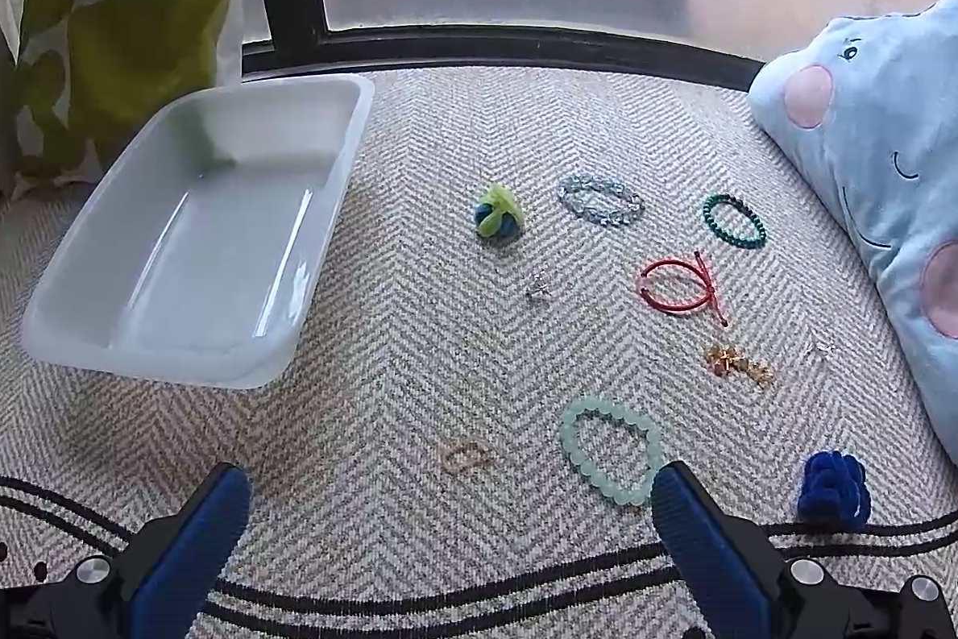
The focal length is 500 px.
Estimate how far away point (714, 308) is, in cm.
30.9
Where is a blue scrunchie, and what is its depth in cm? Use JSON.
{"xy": [832, 487], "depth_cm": 20.0}
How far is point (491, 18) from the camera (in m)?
0.54
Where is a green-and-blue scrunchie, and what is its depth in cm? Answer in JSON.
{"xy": [499, 210], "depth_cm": 33.7}
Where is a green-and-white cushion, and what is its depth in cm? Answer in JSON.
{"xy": [126, 3], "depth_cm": 33.4}
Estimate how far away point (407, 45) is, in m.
0.54
